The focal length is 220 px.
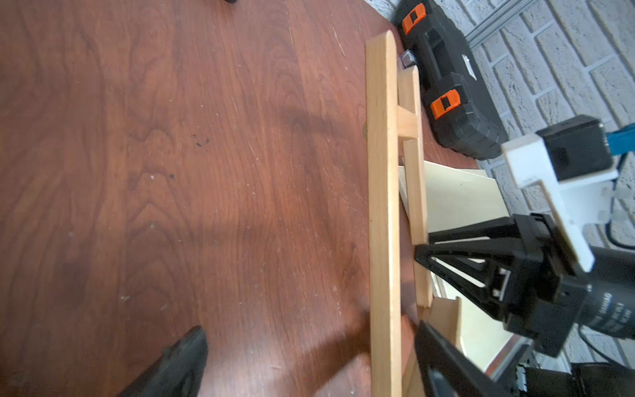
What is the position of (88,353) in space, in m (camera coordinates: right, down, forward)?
(-0.117, 0.072, 0.115)

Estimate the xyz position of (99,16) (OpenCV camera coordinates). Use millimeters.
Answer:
(-161, -134, 167)

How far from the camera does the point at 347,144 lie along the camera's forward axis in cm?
29.6

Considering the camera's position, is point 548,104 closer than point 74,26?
No

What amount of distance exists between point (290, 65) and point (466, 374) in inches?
12.10

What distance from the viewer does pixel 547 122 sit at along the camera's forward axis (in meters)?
0.559

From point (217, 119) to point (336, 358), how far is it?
0.734 feet

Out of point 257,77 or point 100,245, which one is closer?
point 100,245

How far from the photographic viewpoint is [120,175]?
0.146 meters

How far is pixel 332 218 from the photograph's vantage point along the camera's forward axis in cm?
24.2

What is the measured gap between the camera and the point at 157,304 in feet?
0.449

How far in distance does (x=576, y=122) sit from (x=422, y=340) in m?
0.181

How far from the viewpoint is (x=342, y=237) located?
242 millimetres

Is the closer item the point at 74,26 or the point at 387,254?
the point at 387,254

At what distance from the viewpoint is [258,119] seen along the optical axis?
224 mm

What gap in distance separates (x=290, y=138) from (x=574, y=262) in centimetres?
24.7

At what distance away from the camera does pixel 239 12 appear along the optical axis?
0.834ft

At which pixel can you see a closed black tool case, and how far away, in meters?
(453, 97), 0.456 meters
